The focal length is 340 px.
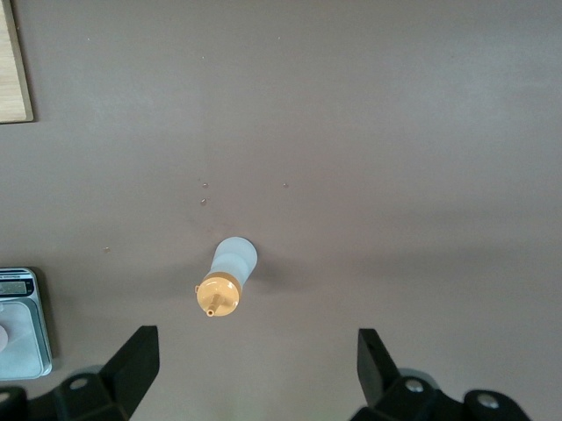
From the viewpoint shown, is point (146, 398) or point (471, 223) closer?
point (471, 223)

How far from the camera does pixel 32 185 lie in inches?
22.00

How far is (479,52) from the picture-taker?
0.510m

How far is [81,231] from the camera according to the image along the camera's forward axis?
573 millimetres

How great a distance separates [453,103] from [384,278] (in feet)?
0.998

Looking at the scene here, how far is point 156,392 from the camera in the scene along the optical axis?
63.4 centimetres

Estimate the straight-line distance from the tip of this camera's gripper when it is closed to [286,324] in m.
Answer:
0.461

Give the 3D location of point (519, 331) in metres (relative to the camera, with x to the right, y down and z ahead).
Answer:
(0.421, 0.215, 0.600)

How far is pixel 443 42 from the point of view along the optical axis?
0.508 metres

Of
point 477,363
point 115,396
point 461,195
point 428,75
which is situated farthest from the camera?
point 477,363

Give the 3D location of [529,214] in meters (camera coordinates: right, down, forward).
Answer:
(0.408, 0.004, 0.558)

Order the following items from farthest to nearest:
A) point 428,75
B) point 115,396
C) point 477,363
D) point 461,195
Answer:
point 477,363, point 461,195, point 428,75, point 115,396

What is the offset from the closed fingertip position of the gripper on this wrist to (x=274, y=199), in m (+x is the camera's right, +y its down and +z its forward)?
(-0.004, -0.080, 0.395)

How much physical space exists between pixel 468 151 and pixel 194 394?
64.6cm

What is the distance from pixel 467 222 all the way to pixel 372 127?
22.6cm

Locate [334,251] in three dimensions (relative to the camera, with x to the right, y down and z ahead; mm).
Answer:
(86, 66, 575)

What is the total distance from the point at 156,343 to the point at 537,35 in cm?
64.8

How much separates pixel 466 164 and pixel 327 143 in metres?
0.227

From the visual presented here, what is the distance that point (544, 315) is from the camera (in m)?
0.593

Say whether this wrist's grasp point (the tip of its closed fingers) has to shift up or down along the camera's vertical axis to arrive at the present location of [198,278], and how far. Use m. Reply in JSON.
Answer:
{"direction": "down", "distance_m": 0.055}

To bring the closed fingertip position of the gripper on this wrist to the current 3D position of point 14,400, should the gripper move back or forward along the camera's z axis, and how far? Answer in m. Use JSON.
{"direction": "back", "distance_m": 0.063}

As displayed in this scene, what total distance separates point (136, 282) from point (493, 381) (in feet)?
2.204

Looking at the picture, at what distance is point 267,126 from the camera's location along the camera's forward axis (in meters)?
0.536

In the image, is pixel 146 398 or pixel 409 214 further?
pixel 146 398

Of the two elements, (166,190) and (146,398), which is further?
(146,398)

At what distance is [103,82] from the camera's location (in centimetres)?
52.5

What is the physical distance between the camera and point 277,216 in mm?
564
